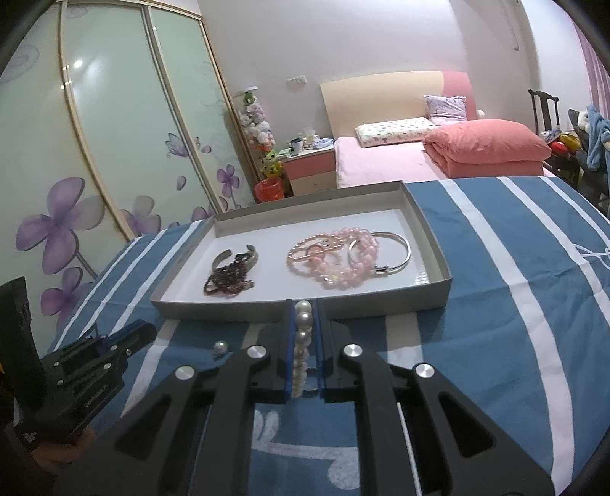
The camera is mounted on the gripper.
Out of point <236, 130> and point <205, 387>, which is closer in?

Point <205, 387> is closer.

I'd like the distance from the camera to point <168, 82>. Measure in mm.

Estimated at 1098 millimeters.

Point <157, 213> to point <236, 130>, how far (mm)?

The distance is about 1353 millimeters.

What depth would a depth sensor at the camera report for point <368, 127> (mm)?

I'd say 1756 millimeters.

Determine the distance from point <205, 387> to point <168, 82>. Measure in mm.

That's roughly 1813 millimeters.

